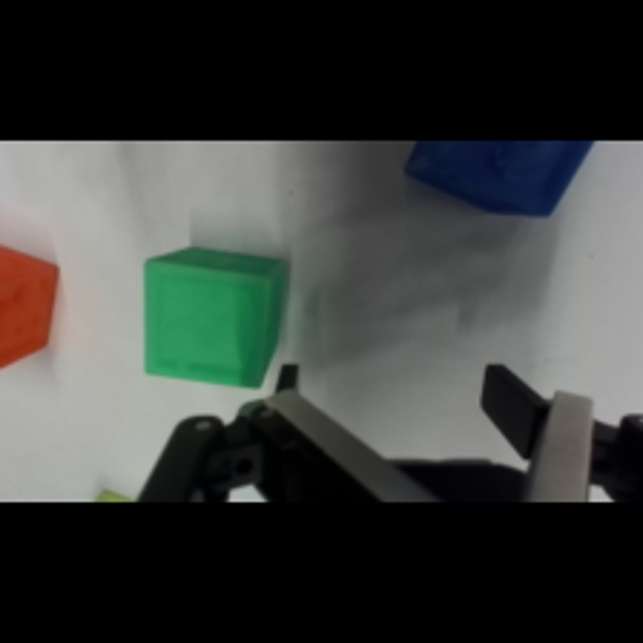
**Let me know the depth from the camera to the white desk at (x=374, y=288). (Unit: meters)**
The depth is 0.195 m.

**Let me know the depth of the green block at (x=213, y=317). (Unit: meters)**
The depth is 0.146 m.

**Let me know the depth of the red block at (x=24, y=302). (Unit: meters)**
The depth is 0.181 m.

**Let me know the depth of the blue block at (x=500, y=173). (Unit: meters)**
The depth is 0.134 m.

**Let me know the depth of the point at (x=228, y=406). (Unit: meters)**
The depth is 0.219 m.

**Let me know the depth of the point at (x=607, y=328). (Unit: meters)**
The depth is 0.197 m.

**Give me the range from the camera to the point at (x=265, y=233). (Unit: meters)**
The depth is 0.189 m.

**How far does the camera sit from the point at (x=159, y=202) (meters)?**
Approximately 0.186 m.

